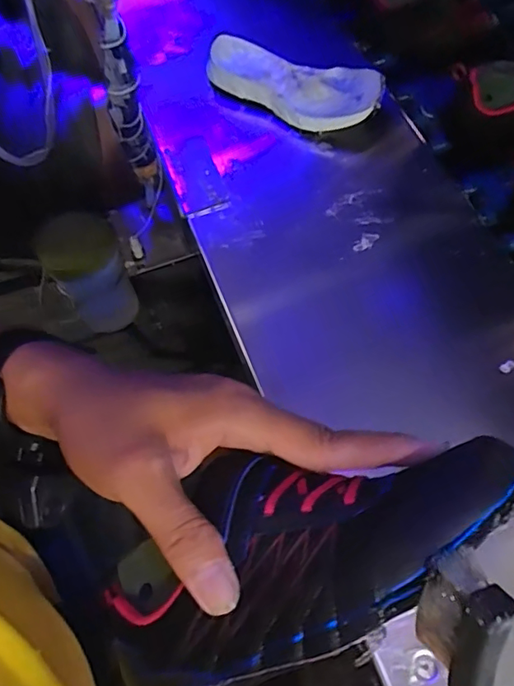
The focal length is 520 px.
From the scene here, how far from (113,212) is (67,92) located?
0.212 meters

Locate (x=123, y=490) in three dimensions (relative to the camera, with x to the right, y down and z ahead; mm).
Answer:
(-52, 58, 204)

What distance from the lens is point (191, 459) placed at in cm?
22.4

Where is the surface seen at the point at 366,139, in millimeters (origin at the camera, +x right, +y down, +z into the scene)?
(108, -201, 509)

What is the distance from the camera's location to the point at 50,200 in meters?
0.661

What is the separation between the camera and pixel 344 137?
19.63 inches

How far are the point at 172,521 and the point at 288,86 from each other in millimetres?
450

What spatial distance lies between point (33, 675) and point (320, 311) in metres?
0.348

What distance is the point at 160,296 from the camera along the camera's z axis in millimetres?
575

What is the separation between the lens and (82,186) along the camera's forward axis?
0.667 m

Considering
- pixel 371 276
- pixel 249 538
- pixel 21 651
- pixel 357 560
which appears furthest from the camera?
pixel 371 276

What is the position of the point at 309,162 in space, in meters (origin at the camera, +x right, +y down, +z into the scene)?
(0.049, -0.170, 0.486)

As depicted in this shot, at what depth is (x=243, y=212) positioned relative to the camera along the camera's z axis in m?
0.471

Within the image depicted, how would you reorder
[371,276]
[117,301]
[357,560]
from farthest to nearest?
[117,301], [371,276], [357,560]

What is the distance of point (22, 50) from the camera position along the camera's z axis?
66.2 cm

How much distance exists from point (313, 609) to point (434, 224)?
14.12 inches

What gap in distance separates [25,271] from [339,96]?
481 millimetres

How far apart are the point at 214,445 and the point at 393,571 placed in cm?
8.8

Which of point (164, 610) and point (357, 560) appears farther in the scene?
point (164, 610)

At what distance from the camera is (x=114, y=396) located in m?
0.222

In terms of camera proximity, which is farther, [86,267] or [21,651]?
[86,267]

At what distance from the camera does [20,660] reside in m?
0.305

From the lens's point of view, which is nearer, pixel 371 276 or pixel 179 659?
pixel 179 659
